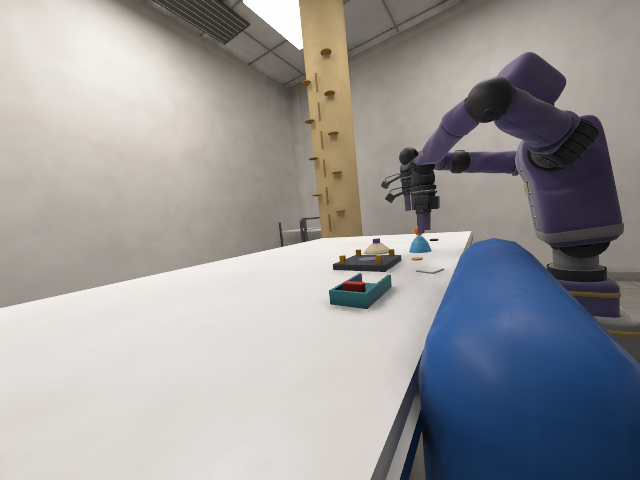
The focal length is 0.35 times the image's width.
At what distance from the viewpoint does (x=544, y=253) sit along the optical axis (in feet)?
9.39

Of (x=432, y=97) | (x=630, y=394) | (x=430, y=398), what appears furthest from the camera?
(x=432, y=97)

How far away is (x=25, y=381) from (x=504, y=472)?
48.1 cm

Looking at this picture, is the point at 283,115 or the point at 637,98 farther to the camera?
the point at 283,115

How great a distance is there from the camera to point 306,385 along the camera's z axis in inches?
9.18

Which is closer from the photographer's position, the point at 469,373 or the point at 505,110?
the point at 469,373

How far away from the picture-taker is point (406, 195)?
0.84m

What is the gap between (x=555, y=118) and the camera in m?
0.50

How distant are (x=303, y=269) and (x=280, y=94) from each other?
448.4 cm

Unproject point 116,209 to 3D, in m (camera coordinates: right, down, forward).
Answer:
(-1.940, -0.291, 2.339)

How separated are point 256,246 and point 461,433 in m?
3.75

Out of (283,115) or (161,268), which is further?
(283,115)

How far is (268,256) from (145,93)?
2650 mm

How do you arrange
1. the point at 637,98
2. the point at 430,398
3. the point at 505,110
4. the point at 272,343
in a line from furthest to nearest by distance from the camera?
the point at 637,98, the point at 505,110, the point at 272,343, the point at 430,398

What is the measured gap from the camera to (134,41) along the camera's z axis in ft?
8.24

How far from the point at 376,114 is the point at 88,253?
12.666ft

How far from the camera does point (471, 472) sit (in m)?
0.17

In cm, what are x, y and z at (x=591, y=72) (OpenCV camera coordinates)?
(275.6, -170.1, 249.2)

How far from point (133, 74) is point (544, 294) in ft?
11.63

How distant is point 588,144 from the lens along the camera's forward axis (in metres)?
0.54

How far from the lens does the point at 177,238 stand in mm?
2795

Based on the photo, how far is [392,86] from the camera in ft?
11.64

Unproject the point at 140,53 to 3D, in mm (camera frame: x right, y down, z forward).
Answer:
(-1867, -1939, 2552)
